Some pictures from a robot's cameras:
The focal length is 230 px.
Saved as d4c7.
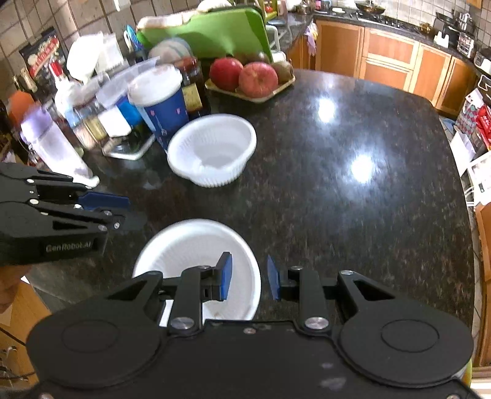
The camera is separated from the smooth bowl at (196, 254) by 20.5 cm.
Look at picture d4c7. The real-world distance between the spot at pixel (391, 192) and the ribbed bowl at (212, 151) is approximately 30.3 cm.
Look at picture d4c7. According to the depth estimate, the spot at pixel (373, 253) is 26.5 cm from the camera.
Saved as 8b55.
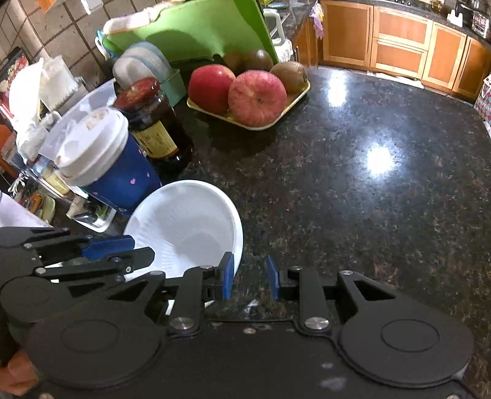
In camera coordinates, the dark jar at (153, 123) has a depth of 25.4 cm.
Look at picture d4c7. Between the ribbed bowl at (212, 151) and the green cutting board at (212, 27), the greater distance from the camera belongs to the green cutting board.
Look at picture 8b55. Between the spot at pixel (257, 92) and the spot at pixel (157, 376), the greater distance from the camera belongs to the spot at pixel (257, 92).
